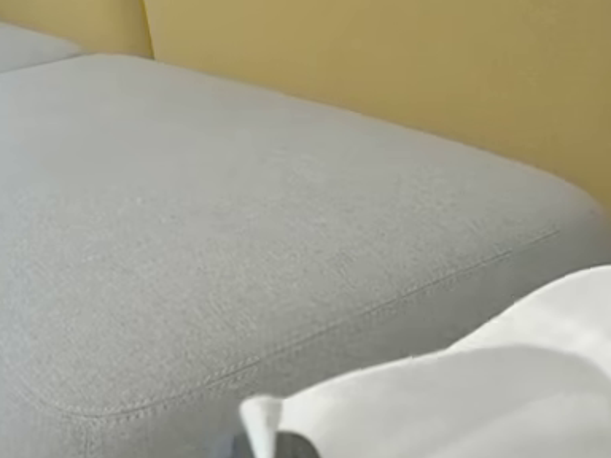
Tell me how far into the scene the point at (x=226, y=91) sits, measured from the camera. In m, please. Measured from the camera, the point at (x=226, y=91) is 1.086 metres away.
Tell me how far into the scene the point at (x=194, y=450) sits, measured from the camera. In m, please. Measured from the camera, the point at (x=194, y=450) is 0.482 metres away.
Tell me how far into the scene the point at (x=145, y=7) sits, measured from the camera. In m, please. Measured from the camera, the point at (x=145, y=7) is 1.518 metres away.
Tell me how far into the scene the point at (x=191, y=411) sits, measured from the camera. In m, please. Measured from the camera, the point at (x=191, y=411) is 0.490 metres away.
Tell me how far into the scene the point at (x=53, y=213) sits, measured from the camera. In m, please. Measured from the camera, the point at (x=53, y=213) is 0.716 metres away.
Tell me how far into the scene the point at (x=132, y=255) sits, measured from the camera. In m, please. Measured from the camera, the point at (x=132, y=255) is 0.623 metres away.
